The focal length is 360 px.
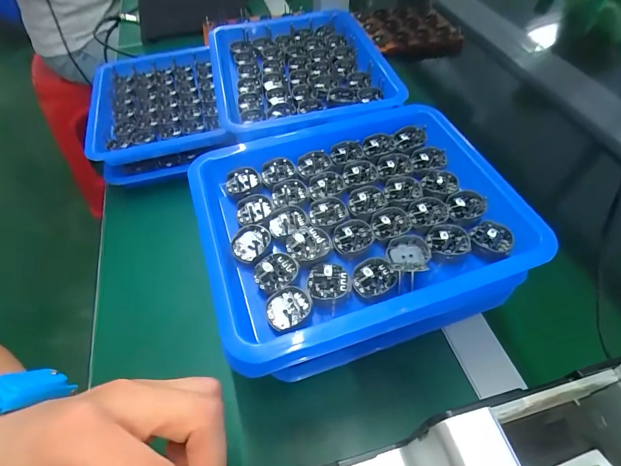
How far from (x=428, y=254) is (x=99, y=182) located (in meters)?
1.250

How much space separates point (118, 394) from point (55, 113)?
1.259 m

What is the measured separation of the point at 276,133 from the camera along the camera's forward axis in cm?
30.5

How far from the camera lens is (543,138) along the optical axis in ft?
4.901

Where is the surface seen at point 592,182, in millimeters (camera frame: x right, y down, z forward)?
(783, -141, 1007)

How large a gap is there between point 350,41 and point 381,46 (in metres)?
0.274

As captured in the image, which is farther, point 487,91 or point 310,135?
point 487,91

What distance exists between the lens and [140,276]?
1.859 feet

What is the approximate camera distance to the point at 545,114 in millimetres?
1371

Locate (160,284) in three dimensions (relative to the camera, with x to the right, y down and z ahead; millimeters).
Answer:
(-240, 82, 574)

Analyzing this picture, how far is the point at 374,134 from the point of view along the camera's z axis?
309 millimetres

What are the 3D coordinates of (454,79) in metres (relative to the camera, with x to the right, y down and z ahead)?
(0.470, -0.499, 1.181)

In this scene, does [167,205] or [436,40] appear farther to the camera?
[436,40]

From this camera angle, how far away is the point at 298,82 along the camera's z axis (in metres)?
0.373

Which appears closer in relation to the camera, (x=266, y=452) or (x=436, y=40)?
(x=266, y=452)

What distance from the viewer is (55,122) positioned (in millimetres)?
1127

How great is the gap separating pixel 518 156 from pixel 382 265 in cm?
164.4

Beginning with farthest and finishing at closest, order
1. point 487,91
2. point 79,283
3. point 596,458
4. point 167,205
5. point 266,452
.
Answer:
point 79,283 → point 487,91 → point 167,205 → point 266,452 → point 596,458

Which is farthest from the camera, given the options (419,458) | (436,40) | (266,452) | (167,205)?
(436,40)

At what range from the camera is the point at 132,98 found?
47.3 centimetres

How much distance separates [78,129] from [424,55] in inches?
41.77

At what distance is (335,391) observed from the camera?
0.890 ft

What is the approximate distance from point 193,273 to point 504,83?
123.9cm
